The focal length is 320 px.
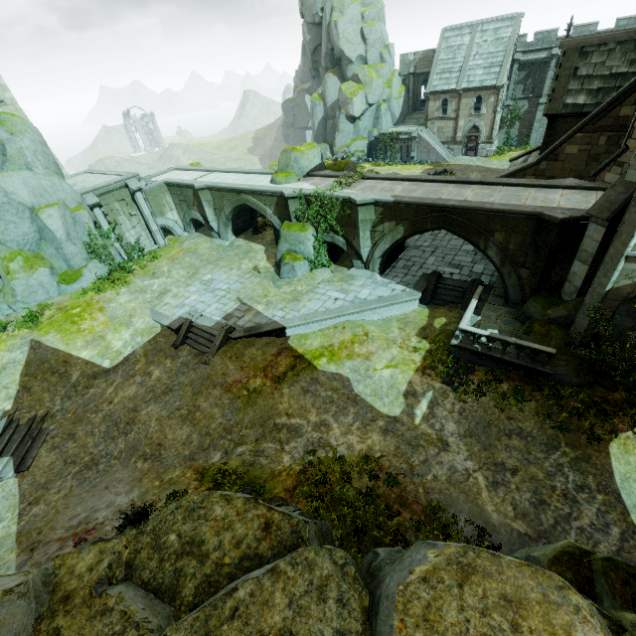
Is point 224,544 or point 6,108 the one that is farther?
point 6,108

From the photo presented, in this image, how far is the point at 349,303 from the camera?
18.6 metres

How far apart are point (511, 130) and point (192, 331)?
4681 centimetres

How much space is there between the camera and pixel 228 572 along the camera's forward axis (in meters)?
4.60

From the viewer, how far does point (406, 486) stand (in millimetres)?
11711

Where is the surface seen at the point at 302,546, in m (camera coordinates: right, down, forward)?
(-0.22, 3.33, 4.64)

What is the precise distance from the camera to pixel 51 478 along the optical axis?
44.7 feet

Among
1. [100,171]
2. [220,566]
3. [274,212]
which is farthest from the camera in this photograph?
[100,171]

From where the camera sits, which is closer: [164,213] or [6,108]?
[6,108]

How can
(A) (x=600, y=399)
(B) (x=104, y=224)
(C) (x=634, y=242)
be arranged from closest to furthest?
(C) (x=634, y=242) → (A) (x=600, y=399) → (B) (x=104, y=224)

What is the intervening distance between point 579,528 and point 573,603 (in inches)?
396

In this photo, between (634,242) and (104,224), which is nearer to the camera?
(634,242)

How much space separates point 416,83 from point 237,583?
56.3m

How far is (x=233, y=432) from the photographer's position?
47.9 feet

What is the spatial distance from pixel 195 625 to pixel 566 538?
11.5m

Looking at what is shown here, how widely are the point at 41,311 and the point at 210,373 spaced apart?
13144 mm

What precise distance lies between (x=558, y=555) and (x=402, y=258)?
17.8 metres

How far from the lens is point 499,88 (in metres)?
36.0

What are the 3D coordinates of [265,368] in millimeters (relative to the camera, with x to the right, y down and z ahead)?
(-2733, 2629, 16656)

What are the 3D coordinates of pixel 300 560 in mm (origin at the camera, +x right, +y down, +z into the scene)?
(-217, 3026, 3961)

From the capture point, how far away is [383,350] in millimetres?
16828

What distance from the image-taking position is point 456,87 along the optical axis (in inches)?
1497

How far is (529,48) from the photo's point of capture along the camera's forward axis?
36.7 m
